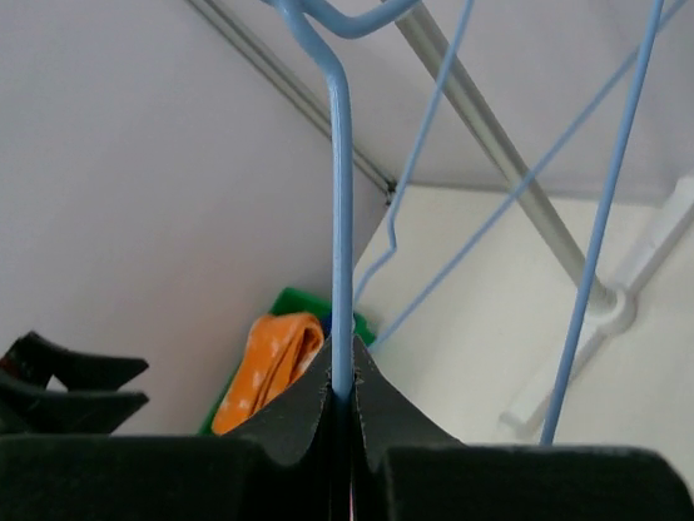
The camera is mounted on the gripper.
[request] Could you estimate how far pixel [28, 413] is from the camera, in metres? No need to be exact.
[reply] around 0.40 metres
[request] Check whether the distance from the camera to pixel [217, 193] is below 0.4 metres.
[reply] no
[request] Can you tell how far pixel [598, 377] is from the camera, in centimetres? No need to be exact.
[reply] around 53 centimetres
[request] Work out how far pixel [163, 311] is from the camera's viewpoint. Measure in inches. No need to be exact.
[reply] around 32 inches
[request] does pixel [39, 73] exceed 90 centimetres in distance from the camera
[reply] no
